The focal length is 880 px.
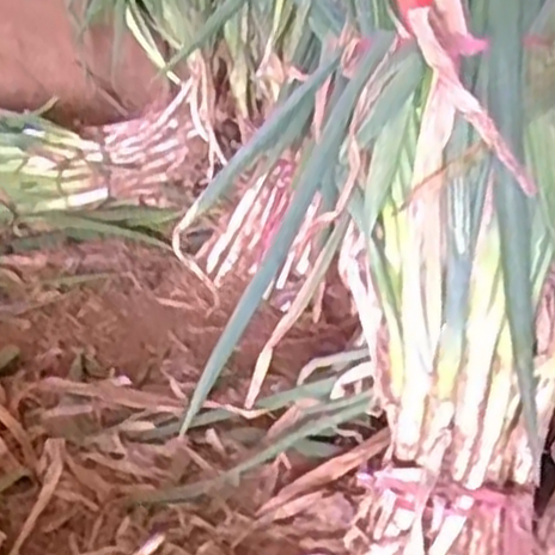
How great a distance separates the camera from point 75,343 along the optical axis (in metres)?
1.333

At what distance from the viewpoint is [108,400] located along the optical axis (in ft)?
3.731

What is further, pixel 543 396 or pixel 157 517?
pixel 157 517

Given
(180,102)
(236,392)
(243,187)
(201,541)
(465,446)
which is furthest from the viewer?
(180,102)

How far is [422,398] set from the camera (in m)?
0.736

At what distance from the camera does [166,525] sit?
92.5cm

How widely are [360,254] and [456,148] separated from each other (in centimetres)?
11.3

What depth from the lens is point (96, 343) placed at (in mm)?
1321

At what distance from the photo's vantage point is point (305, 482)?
0.956 metres

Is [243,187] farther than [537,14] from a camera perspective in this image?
Yes

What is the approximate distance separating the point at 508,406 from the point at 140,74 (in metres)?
1.652

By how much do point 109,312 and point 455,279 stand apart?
83.0cm

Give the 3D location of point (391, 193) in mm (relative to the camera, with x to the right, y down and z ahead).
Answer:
(91, -67, 721)

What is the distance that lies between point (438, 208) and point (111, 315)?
83.3 centimetres

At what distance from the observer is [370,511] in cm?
75.9

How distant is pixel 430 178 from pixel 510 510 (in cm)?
27.8

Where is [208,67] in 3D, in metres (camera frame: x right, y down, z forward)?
(-0.141, -0.424, 1.813)

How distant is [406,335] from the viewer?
0.731 meters

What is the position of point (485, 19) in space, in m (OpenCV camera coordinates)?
(0.149, -0.185, 0.662)

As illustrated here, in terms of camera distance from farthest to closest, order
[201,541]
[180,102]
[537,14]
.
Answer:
[180,102], [201,541], [537,14]

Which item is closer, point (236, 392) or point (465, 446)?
point (465, 446)

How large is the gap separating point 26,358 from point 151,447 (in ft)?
1.070

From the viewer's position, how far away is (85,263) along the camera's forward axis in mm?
1570
